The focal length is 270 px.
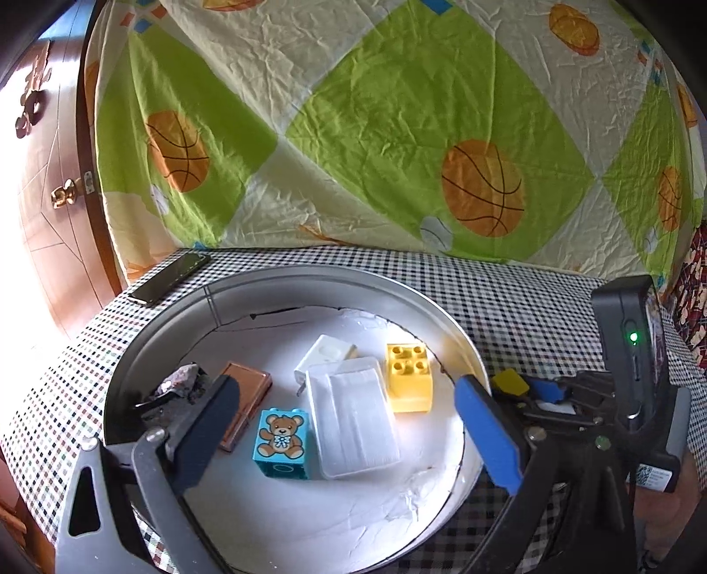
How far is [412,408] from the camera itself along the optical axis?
17.5 centimetres

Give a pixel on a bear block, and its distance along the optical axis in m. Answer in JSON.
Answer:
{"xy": [280, 441], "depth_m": 0.145}

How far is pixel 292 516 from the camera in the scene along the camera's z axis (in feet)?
0.42

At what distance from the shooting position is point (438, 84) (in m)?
0.27

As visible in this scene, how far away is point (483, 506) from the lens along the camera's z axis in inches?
5.03

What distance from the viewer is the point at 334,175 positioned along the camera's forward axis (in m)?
0.38

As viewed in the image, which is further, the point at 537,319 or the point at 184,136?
the point at 184,136

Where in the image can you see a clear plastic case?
(351, 421)

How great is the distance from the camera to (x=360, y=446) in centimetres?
15.4

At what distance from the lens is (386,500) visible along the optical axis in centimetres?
13.7

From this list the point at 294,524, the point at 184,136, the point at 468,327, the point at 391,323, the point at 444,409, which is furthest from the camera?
the point at 184,136

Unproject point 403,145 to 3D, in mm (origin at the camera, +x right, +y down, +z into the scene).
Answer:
(82, -221, 329)

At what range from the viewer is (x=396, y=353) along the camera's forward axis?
192mm

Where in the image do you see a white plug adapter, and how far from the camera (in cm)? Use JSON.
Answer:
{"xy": [324, 353], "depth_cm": 22.2}

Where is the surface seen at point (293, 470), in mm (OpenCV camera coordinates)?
(-32, 104, 141)

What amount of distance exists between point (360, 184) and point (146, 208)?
441mm

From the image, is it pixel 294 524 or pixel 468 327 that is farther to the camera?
pixel 468 327

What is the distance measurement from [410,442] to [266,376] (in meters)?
0.12

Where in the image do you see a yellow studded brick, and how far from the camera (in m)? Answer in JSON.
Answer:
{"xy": [407, 377], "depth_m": 0.178}

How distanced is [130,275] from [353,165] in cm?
52.6

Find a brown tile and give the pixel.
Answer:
(245, 397)
